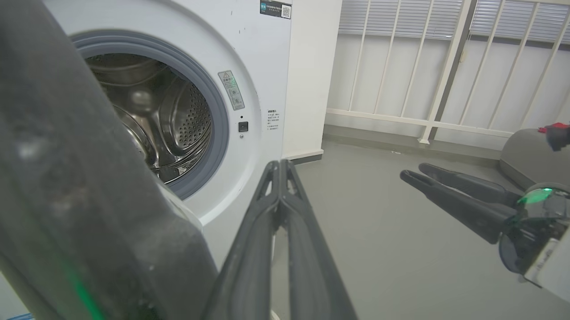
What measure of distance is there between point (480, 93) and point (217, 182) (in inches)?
83.13

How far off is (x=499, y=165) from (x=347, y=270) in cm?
175.7

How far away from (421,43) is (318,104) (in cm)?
99.9

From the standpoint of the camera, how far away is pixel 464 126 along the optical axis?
1785 mm

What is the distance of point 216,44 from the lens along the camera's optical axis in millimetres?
395

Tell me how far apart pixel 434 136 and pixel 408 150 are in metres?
0.400

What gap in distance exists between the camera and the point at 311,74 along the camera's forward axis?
1.188m

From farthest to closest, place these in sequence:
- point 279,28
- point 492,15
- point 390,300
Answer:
point 492,15 > point 390,300 > point 279,28

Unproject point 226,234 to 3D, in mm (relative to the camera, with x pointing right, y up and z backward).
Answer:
(-149, -210, -560)

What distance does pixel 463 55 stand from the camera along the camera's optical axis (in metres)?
1.552

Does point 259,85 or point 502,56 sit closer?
point 259,85

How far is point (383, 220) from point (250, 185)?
0.717 metres

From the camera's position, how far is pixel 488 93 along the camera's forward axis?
1629mm

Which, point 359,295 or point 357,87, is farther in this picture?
point 357,87

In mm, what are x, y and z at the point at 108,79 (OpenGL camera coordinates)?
(-518, 220, -623)

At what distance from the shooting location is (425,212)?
1.031 m

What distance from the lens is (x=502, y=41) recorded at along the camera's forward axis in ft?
4.725

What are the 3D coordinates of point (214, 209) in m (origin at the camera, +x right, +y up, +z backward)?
(-0.169, -0.135, -0.526)

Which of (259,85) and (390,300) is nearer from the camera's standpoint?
(259,85)

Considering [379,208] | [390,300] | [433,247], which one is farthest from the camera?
[379,208]

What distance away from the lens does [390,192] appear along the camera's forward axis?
117.5 centimetres

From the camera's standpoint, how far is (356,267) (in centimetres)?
73.5

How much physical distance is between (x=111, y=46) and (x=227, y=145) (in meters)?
0.263
